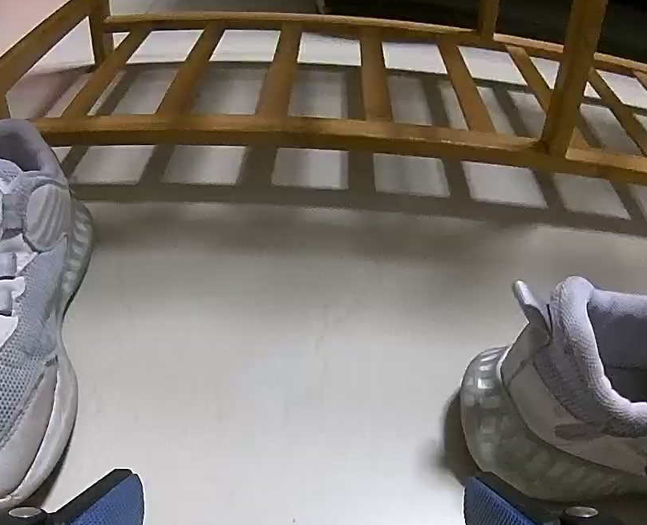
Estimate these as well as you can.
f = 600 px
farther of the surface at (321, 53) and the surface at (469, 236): surface at (321, 53)
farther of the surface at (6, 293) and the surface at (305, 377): surface at (305, 377)
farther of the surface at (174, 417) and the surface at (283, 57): surface at (283, 57)
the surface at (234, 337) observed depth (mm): 292
